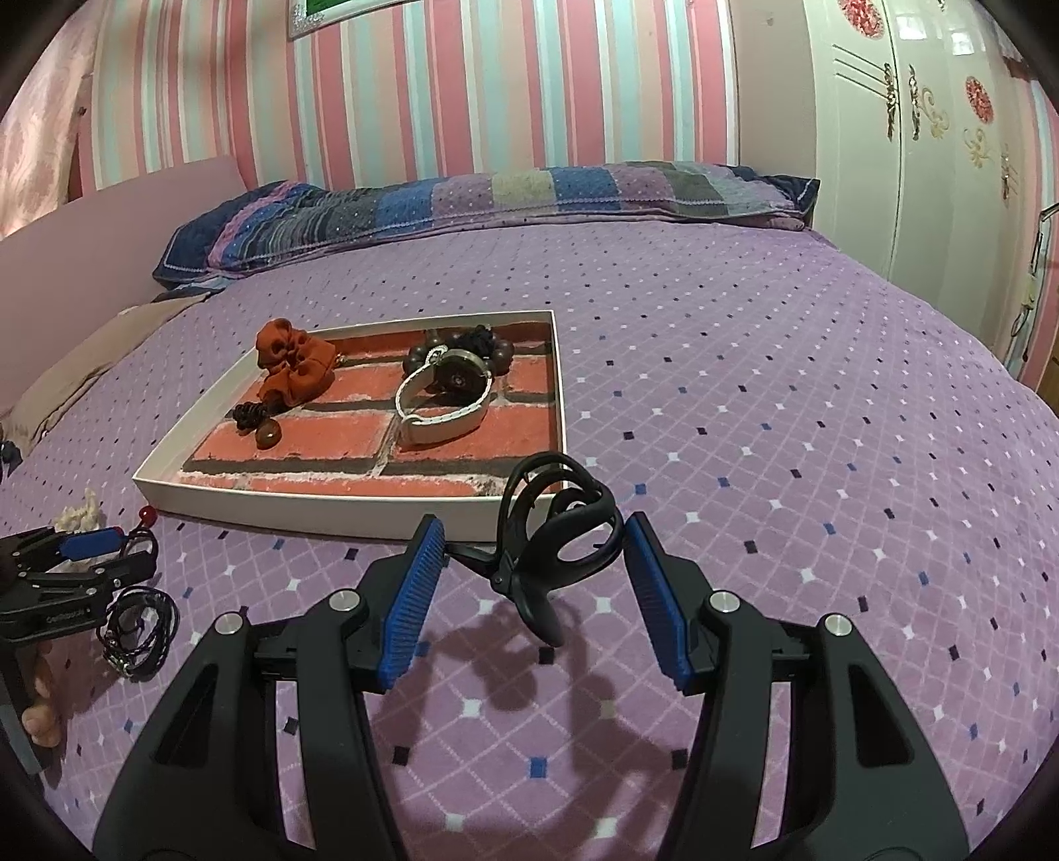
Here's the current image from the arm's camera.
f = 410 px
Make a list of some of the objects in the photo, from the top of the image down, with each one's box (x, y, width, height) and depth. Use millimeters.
1. white rectangular tray: [133, 311, 434, 232]; 193 mm
2. white wristwatch: [395, 345, 98, 101]; 298 mm

